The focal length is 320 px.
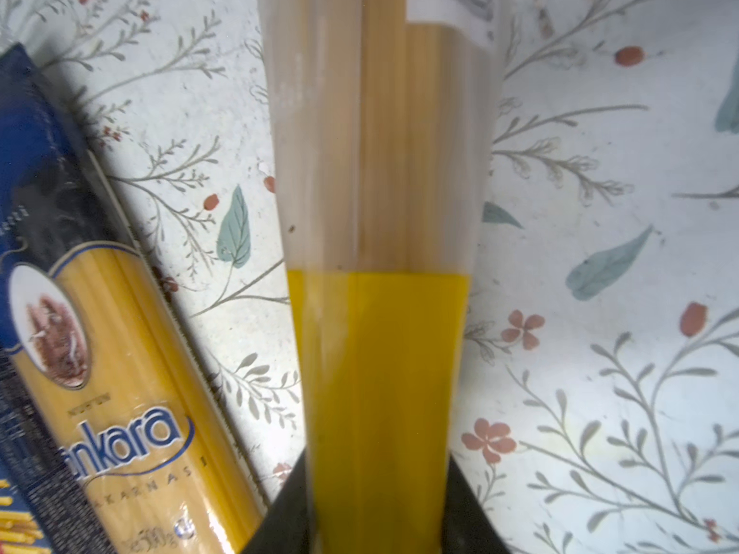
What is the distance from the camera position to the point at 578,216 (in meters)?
0.110

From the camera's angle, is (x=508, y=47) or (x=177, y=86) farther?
(x=177, y=86)

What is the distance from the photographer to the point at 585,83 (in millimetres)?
102

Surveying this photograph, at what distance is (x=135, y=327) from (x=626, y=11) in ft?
0.691

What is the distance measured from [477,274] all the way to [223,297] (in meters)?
0.112

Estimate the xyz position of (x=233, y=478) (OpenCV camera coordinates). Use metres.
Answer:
(-0.062, 0.086, 0.152)

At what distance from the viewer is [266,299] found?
0.146 meters

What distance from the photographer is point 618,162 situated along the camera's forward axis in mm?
104

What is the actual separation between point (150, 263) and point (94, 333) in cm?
3.5

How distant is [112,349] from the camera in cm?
14.2

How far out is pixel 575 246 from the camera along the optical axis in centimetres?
11.2

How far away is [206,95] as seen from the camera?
13.4 cm

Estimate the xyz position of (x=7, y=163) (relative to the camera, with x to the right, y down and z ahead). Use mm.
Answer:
(-148, -44, 134)

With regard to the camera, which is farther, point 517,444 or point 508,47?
point 517,444

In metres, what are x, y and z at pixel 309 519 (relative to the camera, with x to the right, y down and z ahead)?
(-0.013, 0.048, 0.071)

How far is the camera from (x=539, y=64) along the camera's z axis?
10.4cm

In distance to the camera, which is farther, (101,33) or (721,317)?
(101,33)

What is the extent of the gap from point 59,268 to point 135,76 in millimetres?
83

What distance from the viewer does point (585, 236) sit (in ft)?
0.363

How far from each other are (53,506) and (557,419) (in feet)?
0.773
